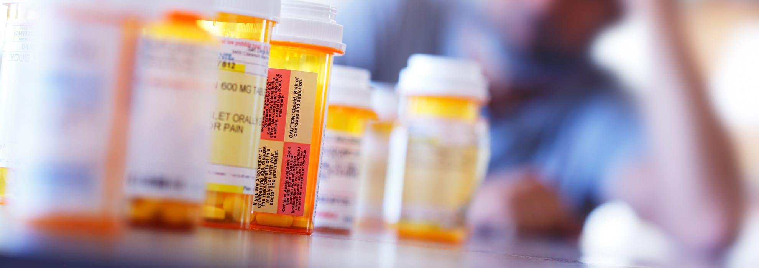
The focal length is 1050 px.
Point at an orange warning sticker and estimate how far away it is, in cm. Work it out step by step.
Location: (285, 142)
Opposite edges: (278, 212), (293, 71)
Size in pixels = sqrt((293 - 278)^2 + (212 - 71)^2) = 142 px
Physical size ≈ 4.5 cm
Depth = focal length * physical size / size in pixels = 1050 * 4.5 / 142 = 33.3 cm
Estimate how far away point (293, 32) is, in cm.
33.8
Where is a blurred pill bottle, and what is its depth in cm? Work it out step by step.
Location: (435, 148)
Opposite edges: (426, 239), (446, 58)
Size in pixels = sqrt((446 - 426)^2 + (239 - 58)^2) = 182 px
Physical size ≈ 8.2 cm
Depth = focal length * physical size / size in pixels = 1050 * 8.2 / 182 = 47.3 cm
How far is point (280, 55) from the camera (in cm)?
34.1
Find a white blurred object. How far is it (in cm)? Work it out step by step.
Location: (442, 78)
Opposite edges: (400, 74), (487, 82)
Size in pixels = sqrt((487 - 400)^2 + (82 - 74)^2) = 87 px
Physical size ≈ 4.0 cm
Depth = focal length * physical size / size in pixels = 1050 * 4.0 / 87 = 48.3 cm
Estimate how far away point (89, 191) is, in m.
0.216
